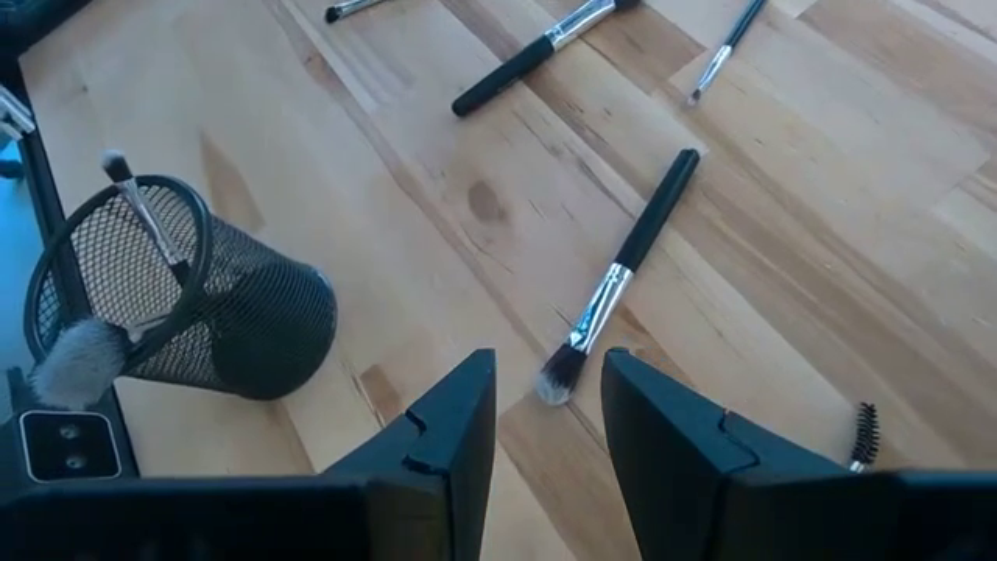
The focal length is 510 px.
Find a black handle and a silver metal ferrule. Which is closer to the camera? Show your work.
Black handle: at (521, 64), depth: about 30.4 cm
Silver metal ferrule: at (586, 329), depth: about 24.0 cm
Compare the depths: 24.0 < 30.4
Answer: silver metal ferrule
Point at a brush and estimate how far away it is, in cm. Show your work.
Location: (558, 376)
Edge pixels: (546, 400), (684, 150)
Span in pixels = sqrt((684 - 546)^2 + (400 - 150)^2) = 286 px
Real span: about 14.4 cm
Distance from the camera = focal length * real span / span in pixels = 510 * 14.4 / 286 = 25.7 cm
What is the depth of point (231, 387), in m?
0.252
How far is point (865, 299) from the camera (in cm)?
22.1
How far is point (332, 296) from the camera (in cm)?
29.1
